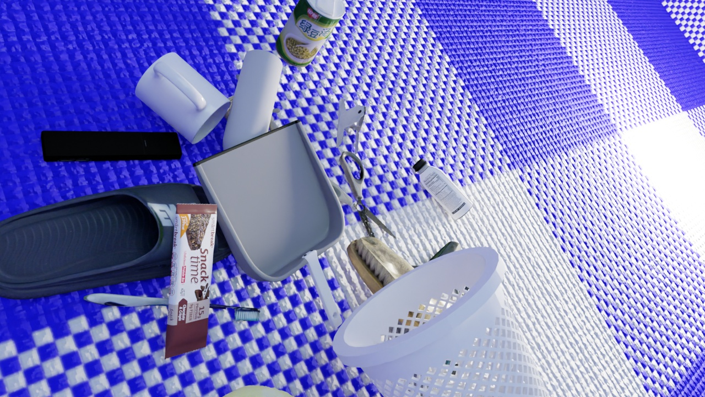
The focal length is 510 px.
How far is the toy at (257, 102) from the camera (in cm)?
73.2
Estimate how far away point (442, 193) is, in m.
0.82
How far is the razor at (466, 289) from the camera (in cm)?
74.3
